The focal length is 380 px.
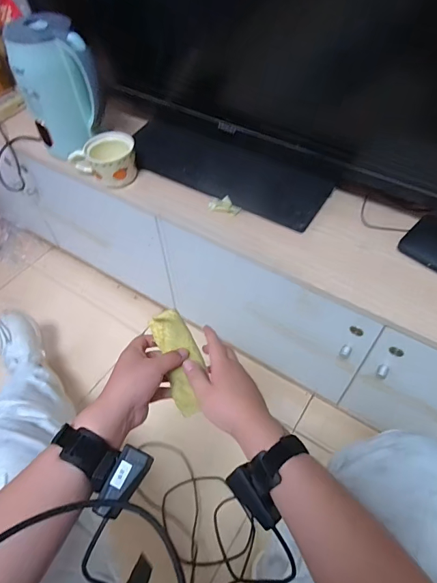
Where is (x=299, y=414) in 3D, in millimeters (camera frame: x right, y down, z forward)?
(214, 325, 1008)

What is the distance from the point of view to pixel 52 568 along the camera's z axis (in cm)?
43.9

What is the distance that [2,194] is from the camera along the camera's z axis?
1.373m

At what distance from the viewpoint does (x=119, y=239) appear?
1.175 metres

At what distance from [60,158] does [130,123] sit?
221 millimetres

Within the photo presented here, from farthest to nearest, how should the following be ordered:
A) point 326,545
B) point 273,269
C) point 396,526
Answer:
1. point 273,269
2. point 396,526
3. point 326,545

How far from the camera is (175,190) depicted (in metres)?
0.824

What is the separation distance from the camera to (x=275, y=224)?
0.759 meters

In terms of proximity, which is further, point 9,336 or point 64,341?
point 64,341

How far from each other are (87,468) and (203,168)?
664 mm

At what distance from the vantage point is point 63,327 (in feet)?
4.104

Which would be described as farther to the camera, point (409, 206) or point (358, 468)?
point (409, 206)

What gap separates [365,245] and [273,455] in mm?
469

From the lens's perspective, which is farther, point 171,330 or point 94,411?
point 171,330

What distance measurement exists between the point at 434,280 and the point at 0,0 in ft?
4.684

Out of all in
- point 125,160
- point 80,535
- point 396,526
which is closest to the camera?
point 396,526

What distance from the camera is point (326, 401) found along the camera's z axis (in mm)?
990

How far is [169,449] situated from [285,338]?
0.406m

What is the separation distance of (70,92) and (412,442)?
88.2 cm

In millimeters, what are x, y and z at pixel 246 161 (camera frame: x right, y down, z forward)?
(64, -292, 853)

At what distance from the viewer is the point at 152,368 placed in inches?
18.24

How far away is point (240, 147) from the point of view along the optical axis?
901mm

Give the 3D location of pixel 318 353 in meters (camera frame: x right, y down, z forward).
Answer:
(0.246, 0.154, 0.935)
